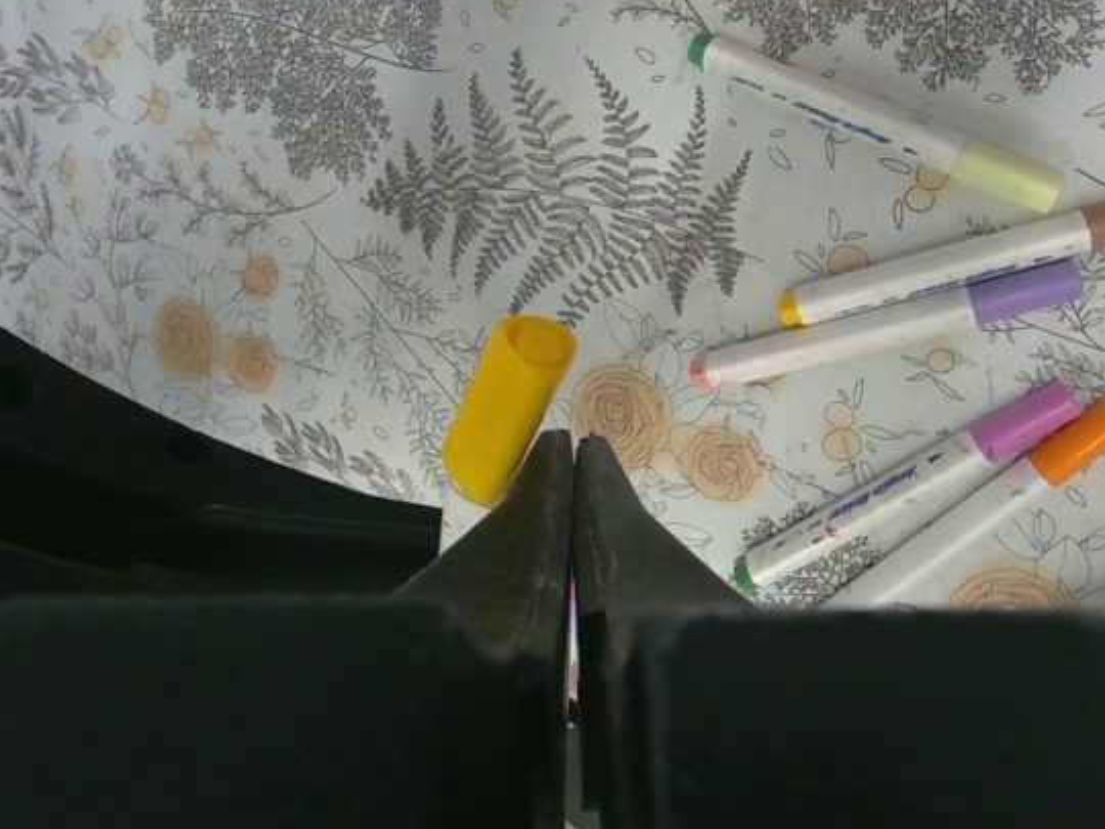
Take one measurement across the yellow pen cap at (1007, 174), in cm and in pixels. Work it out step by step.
Actual span ≈ 3.0 cm
Opposite edges: (960, 155), (1058, 196)
Span in the image = √((1058 - 960)² + (196 - 155)²) = 106 px
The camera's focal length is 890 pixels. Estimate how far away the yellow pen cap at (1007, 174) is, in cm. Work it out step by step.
Depth = focal length · actual span / span in the image = 890 · 3.0 / 106 = 25.2 cm
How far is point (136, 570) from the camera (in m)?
0.150
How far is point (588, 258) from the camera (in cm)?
32.6
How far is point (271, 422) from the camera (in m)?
0.395
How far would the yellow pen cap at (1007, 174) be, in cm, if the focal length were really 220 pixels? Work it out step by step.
Depth = focal length · actual span / span in the image = 220 · 3.0 / 106 = 6.2 cm
